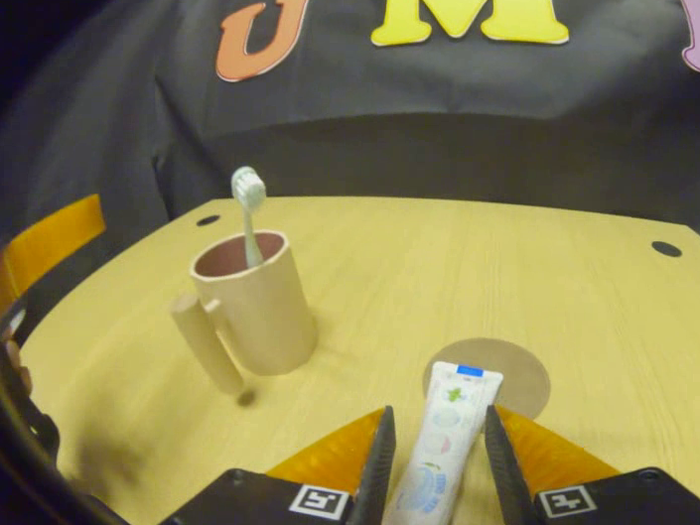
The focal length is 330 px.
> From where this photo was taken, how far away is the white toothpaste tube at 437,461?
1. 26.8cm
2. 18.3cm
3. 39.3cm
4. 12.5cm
4
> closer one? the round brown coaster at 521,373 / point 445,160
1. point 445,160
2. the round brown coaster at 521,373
2
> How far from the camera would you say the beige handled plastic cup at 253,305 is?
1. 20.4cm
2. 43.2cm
1
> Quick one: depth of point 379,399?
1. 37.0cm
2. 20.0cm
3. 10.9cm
2
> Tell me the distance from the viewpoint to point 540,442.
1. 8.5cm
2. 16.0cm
1
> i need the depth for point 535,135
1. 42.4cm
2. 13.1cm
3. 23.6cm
1
